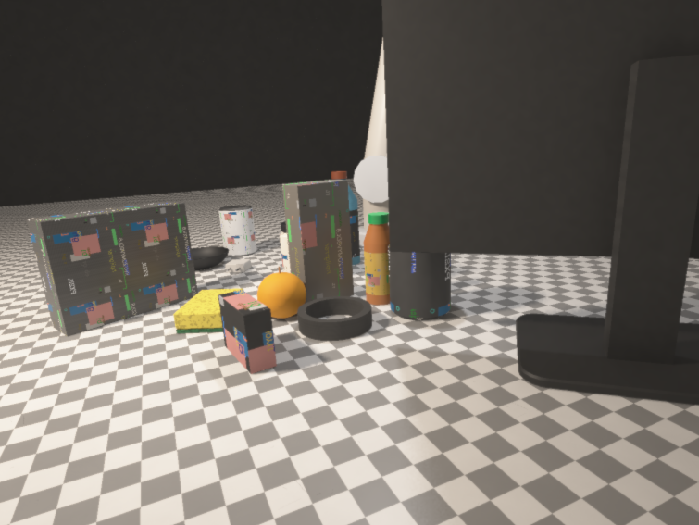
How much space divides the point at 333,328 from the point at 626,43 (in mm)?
401

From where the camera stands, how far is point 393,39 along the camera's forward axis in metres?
0.442

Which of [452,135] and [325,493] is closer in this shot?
[325,493]

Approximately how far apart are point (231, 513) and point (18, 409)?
0.904ft

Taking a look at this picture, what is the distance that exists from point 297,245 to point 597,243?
373 millimetres

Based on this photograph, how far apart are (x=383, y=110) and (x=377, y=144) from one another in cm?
7.3

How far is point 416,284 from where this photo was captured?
1.824ft

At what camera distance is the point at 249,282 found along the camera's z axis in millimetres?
790

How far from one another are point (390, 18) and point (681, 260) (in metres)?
0.354

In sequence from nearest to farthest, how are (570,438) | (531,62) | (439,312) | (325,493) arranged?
(325,493), (570,438), (531,62), (439,312)

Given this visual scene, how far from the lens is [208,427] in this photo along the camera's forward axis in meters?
0.372

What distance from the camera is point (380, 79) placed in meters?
0.952

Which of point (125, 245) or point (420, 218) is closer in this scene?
point (420, 218)

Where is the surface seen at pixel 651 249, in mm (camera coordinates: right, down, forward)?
(271, -12, 391)

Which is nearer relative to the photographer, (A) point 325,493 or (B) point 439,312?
(A) point 325,493

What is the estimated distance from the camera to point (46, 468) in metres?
0.333

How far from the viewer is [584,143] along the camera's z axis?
0.410m

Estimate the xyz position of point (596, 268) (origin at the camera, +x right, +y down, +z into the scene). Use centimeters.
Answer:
(42.9, 1.1, 75.5)

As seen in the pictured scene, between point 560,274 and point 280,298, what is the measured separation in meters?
0.475

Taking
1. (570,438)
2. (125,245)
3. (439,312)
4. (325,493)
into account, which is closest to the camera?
(325,493)

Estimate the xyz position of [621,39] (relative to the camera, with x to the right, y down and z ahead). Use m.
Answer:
(0.238, -0.195, 0.381)

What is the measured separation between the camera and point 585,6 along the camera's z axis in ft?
1.260

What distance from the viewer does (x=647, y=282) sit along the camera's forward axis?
39.8 centimetres
